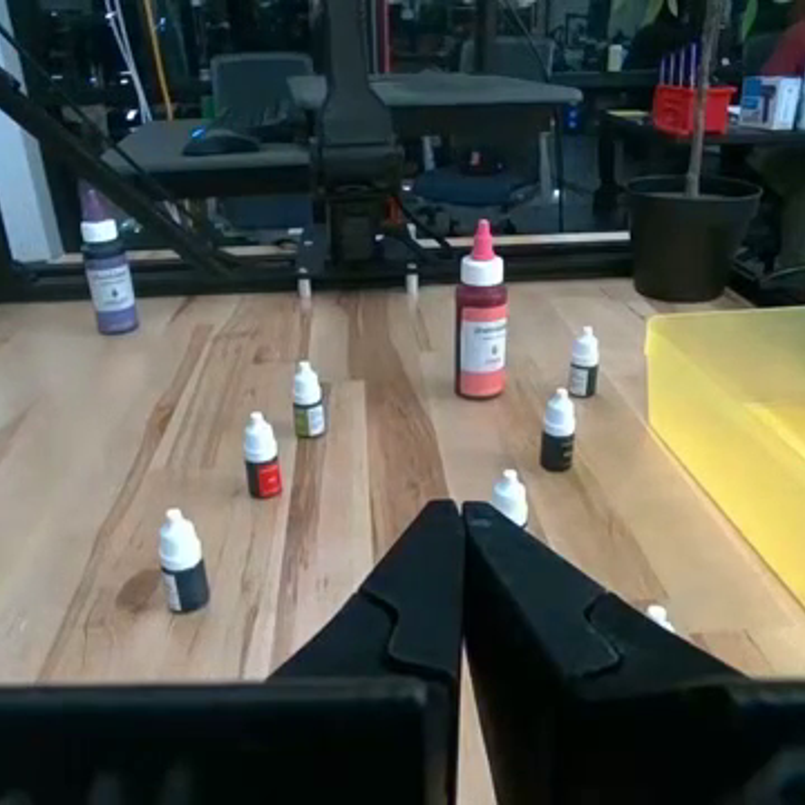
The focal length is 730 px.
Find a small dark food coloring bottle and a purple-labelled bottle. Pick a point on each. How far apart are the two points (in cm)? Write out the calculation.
Small dark food coloring bottle: pixel (262, 455), depth ≈ 39.8 cm
Purple-labelled bottle: pixel (103, 253), depth ≈ 61.2 cm
Offset across the image ≈ 23.1 cm
Depth offset = 61.2 - 39.8 = 21.4 cm
Straight-line distance = √(offset across the image² + depth offset²) = √(23.1² + 21.4²) = 31.5 cm
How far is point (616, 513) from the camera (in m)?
0.38
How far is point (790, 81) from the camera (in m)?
2.03
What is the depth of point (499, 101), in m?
1.22
